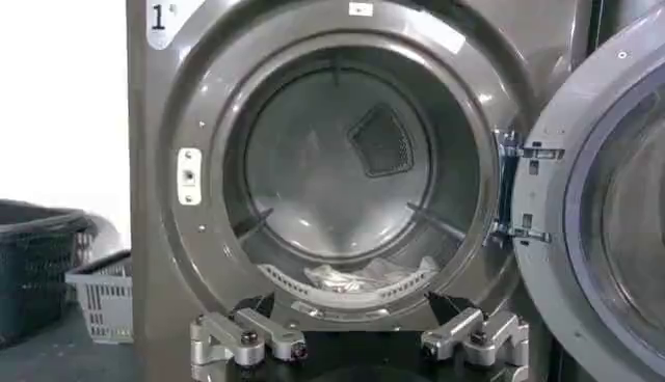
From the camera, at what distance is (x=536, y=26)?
18.4 centimetres

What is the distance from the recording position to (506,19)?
18.2 centimetres

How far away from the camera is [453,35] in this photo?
0.620 ft

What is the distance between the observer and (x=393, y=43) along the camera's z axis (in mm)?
190

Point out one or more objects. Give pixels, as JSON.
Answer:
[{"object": "clothes", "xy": [364, 274]}]

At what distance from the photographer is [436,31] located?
0.188 m
